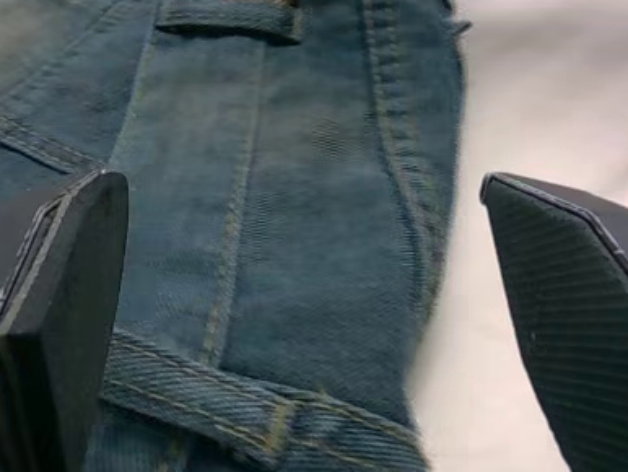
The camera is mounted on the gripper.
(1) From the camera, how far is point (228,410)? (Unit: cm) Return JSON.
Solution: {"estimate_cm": 13.6}
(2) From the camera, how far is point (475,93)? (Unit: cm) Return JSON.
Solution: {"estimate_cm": 22.7}
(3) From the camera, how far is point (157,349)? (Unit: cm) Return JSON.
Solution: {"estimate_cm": 14.7}
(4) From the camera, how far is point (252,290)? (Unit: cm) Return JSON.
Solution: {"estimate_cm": 16.0}
